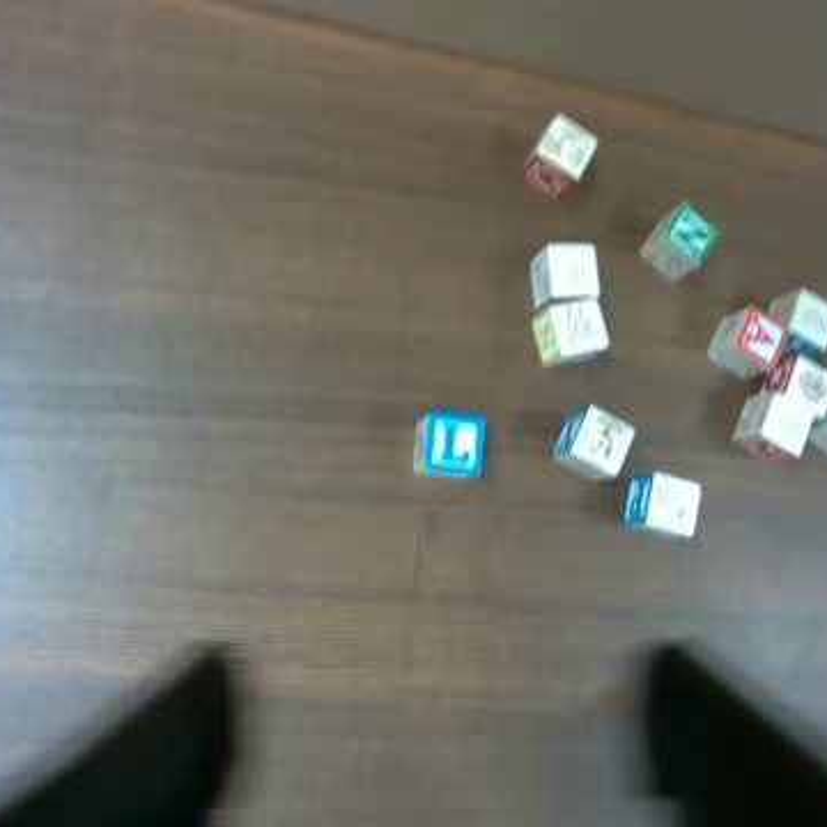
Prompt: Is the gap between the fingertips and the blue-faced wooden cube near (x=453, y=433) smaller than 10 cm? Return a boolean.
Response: false

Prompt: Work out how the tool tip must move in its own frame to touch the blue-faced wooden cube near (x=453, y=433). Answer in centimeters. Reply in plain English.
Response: Using the gripper's own axes, the move from the fingertips to the blue-faced wooden cube near (x=453, y=433) is 0.1 cm right, 10.7 cm down and 27.5 cm forward.

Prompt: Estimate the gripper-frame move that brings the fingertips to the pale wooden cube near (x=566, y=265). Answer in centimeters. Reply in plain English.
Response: In the end effector's own frame, reaching the pale wooden cube near (x=566, y=265) takes a move of 6.4 cm right, 3.7 cm down and 34.6 cm forward.

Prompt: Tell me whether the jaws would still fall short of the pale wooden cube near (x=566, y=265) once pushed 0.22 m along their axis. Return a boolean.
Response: true

